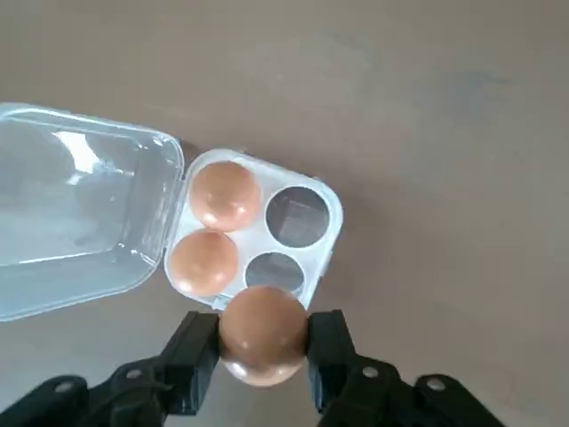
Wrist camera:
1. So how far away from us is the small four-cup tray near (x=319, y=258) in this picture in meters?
0.225
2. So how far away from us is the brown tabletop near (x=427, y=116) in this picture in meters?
0.230
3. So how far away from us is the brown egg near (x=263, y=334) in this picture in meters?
0.121
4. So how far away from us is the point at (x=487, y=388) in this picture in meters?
0.281
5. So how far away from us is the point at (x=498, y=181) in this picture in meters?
0.239
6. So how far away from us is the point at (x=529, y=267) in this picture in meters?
0.253
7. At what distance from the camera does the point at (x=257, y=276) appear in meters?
0.241
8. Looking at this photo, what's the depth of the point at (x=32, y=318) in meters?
0.285
